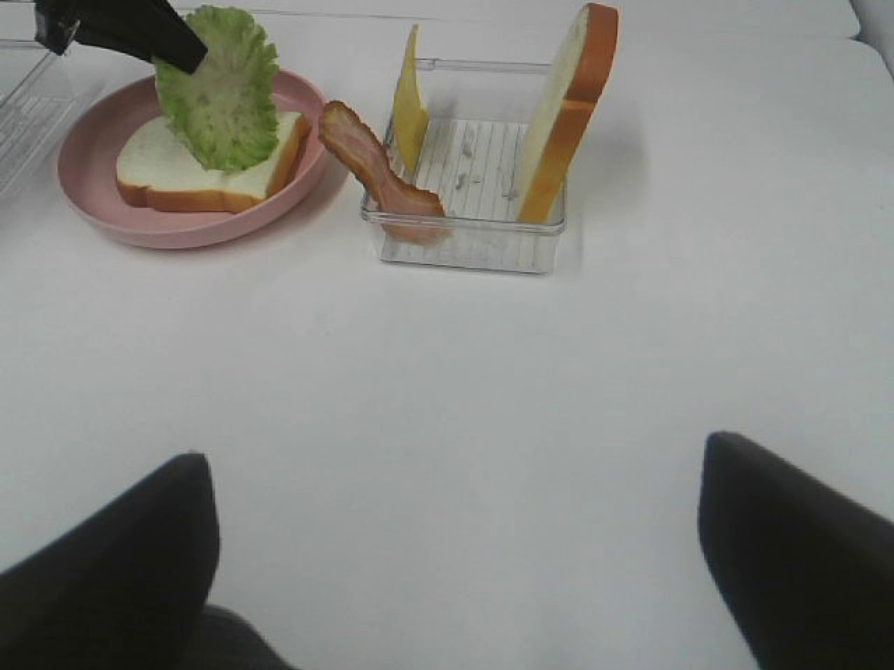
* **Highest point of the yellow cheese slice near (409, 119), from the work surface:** 7.5 centimeters
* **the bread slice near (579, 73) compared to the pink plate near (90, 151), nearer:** the bread slice
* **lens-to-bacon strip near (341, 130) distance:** 43.7 centimeters
